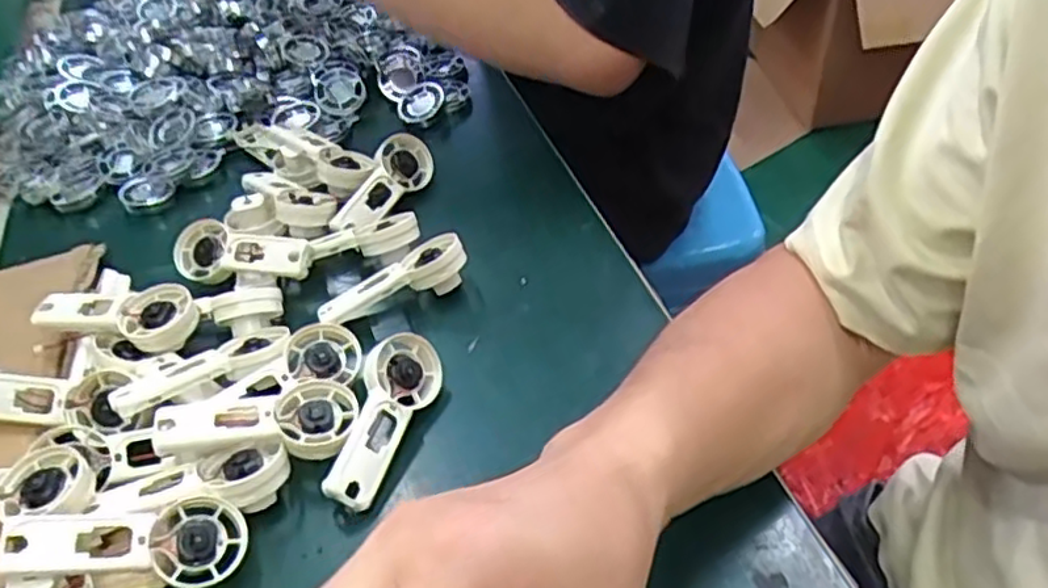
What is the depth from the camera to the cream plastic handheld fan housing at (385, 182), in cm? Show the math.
Opposite edges: (408, 133), (343, 229)
Physical span across the line of sight: about 7.9 cm
Span in the image = sqrt((408 - 343)^2 + (229 - 133)^2) = 116 px
Focal length: about 780 px
Depth = focal length * physical span / span in the image = 780 * 7.9 / 116 = 53.1 cm
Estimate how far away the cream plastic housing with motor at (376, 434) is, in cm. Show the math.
Opposite edges: (426, 339), (329, 498)
Physical span across the line of sight: about 9.5 cm
Span in the image = sqrt((426 - 329)^2 + (498 - 339)^2) = 186 px
Depth = focal length * physical span / span in the image = 780 * 9.5 / 186 = 39.8 cm
